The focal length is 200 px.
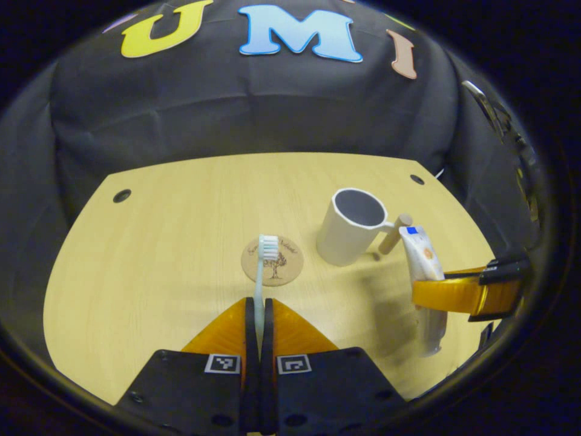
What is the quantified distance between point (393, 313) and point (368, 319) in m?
0.042

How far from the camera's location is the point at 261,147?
0.576m

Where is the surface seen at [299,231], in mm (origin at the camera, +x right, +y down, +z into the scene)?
(15, 24, 310)

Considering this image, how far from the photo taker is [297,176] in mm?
426

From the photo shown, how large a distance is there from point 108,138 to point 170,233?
511mm

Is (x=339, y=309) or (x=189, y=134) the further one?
(x=189, y=134)

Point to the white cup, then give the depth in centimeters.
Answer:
[351, 227], 20.7 centimeters

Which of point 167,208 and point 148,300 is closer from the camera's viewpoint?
point 148,300

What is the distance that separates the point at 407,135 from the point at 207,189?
2.369 ft

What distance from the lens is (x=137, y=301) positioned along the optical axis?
185 mm

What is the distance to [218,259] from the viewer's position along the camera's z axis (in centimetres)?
25.8

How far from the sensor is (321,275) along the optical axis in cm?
25.5

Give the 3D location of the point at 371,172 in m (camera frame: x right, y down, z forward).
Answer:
(0.221, -0.135, 0.472)

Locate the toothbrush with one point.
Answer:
(259,292)

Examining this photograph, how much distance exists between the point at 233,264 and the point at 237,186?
0.203 meters

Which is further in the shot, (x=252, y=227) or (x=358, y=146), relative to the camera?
(x=358, y=146)

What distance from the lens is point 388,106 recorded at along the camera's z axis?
1.548 ft

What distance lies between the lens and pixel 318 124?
55.2 centimetres

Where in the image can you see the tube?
[425, 269]

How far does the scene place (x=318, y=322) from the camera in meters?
0.205

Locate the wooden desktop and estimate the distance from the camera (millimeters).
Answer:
(156, 266), 233 millimeters
